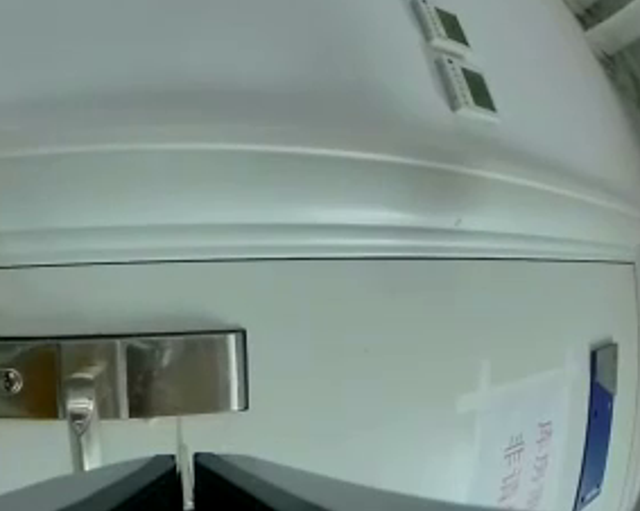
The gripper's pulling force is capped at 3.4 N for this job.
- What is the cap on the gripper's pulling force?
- The pulling force is capped at 3.4 N.
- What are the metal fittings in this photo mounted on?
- They are mounted on a white door.
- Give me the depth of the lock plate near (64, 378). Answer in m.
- approx. 0.197 metres
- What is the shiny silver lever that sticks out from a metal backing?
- A handle
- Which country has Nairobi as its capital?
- Kenya
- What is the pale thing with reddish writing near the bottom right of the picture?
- It is a paper notice with printed characters.
